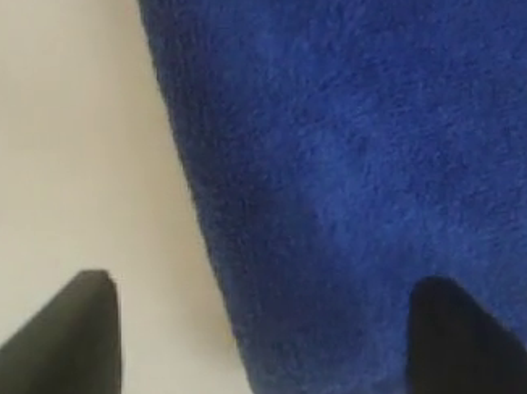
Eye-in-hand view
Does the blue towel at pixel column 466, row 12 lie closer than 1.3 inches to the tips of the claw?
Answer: no
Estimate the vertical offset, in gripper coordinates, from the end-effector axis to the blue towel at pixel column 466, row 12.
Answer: up: 1.5 inches
